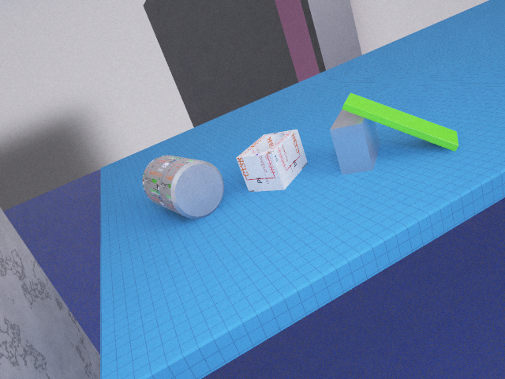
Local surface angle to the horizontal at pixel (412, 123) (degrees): 34 deg
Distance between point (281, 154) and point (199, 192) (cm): 11.3 centimeters
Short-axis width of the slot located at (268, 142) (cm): 2.8 centimeters
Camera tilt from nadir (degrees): 68 deg
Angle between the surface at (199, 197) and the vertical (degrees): 0 deg
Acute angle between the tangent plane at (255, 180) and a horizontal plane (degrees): 90 deg
